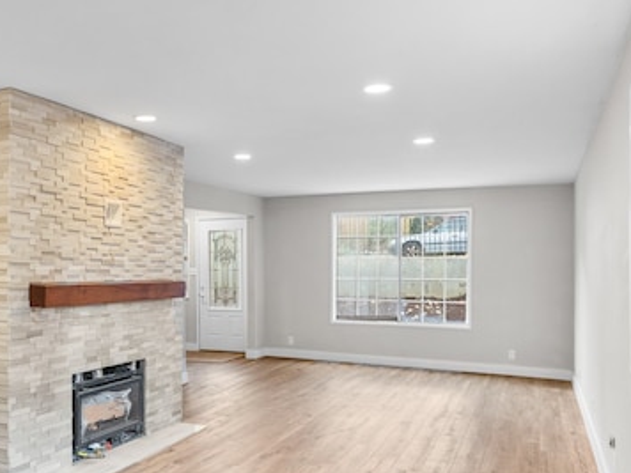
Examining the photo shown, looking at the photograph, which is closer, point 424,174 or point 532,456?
point 532,456

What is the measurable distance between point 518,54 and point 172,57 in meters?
1.72

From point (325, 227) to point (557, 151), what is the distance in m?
3.79

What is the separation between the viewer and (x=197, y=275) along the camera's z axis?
9.81m

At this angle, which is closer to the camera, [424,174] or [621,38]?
[621,38]

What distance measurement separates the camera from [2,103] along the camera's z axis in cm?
351

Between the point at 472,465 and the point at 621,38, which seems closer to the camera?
the point at 621,38

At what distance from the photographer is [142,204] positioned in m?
4.74

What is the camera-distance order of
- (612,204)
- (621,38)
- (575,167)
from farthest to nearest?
(575,167) → (612,204) → (621,38)

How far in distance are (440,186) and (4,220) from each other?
19.4 feet

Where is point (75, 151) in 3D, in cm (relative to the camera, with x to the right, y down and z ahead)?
(-163, -58, 402)

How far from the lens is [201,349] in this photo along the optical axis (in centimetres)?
977

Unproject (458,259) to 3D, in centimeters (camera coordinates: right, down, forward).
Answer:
(185, 32, 850)

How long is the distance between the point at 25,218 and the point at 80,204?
52 centimetres

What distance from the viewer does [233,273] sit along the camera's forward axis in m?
9.64

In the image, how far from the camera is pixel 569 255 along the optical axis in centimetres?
801

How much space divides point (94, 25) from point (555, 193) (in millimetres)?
6669

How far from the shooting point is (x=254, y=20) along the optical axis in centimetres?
268

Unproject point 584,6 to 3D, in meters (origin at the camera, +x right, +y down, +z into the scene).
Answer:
(1.06, -0.92, 2.72)

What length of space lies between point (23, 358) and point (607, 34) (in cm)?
352

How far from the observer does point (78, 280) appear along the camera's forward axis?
400 centimetres

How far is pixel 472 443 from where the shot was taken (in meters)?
4.92

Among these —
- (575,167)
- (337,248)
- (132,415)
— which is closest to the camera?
(132,415)
